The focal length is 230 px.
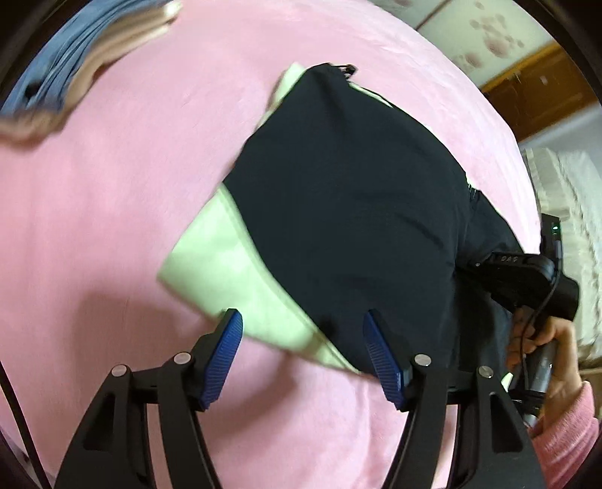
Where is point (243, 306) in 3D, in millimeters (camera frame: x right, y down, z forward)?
(-34, 31, 142)

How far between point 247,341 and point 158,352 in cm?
6.1

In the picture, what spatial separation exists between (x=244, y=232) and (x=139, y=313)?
0.292 feet

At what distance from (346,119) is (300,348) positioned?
0.190m

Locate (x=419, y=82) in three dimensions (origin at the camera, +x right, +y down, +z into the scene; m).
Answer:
(0.252, -0.363, 0.338)

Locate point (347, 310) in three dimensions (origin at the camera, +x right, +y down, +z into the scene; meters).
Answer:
(0.034, 0.037, 0.156)

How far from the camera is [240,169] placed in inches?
6.10

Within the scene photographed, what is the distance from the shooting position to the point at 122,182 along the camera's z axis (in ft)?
0.423

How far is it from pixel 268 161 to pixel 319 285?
96 millimetres

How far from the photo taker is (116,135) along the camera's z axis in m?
0.129

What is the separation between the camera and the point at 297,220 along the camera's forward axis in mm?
157

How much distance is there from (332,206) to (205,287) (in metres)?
0.103

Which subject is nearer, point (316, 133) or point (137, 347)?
point (137, 347)

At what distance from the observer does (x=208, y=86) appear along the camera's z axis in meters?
0.166

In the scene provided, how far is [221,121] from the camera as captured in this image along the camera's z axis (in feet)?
0.543

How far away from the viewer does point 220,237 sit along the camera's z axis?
0.471 feet

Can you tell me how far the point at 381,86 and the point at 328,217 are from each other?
10.36 inches

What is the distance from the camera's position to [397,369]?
0.219 feet

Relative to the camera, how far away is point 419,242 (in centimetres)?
17.4

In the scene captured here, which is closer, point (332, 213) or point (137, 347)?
point (137, 347)
